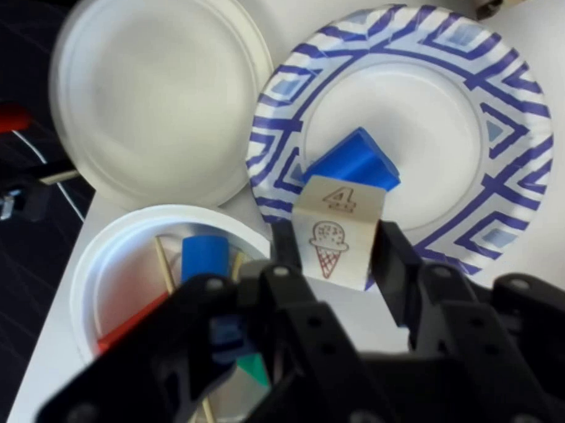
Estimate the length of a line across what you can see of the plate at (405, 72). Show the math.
True size ≈ 14.1 cm
Edge pixels: (262, 90), (550, 165)
Apparent size = sqrt((550 - 262)^2 + (165 - 90)^2) = 298 px
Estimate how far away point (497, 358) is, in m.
0.086
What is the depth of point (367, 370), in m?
0.081
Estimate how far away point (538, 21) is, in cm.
22.8
